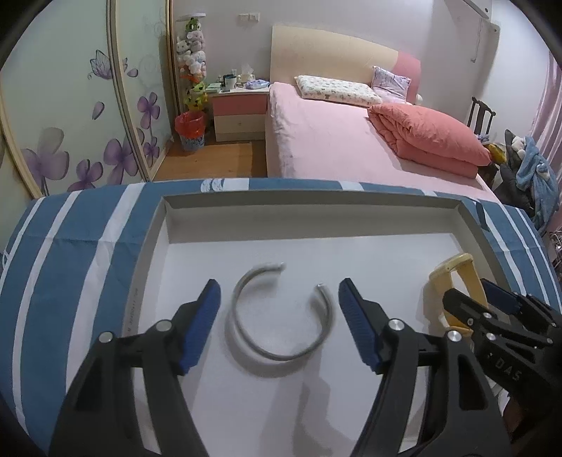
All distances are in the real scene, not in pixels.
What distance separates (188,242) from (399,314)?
18.2cm

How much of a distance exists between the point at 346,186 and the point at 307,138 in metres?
0.824

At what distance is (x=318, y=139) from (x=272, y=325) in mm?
955

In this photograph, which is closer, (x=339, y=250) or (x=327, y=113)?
(x=339, y=250)

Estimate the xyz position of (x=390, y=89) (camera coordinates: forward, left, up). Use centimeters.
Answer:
(146.3, -99.3, 126.6)

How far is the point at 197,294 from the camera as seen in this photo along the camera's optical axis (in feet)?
0.471

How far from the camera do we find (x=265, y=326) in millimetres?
134

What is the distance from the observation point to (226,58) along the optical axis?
139.1cm

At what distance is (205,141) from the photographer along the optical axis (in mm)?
1711

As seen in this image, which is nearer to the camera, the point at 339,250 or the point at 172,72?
the point at 339,250

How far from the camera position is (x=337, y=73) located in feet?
4.895

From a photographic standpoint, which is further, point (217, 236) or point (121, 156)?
point (121, 156)

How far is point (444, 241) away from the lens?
192mm

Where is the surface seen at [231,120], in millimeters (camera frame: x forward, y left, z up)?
(1558, 393, 884)

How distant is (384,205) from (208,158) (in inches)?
62.80

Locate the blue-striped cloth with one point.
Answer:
[70,228]

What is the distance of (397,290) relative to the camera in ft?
0.506

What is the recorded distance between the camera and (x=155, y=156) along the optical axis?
4.575 feet
